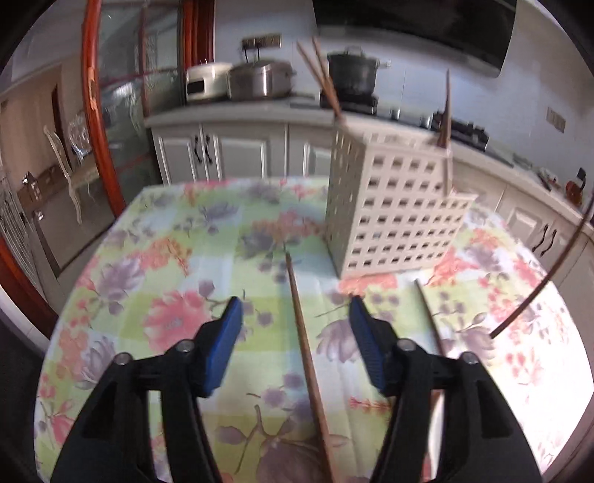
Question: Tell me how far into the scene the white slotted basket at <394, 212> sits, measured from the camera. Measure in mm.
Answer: 186 mm.

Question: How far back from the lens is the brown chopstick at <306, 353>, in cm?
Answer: Looks like 17.6 cm.

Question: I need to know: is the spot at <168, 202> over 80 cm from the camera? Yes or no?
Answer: No

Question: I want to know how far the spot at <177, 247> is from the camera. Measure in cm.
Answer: 27.1 cm from the camera.

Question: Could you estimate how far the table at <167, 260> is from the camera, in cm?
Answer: 25.3 cm, roughly.

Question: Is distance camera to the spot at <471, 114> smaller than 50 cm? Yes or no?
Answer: No

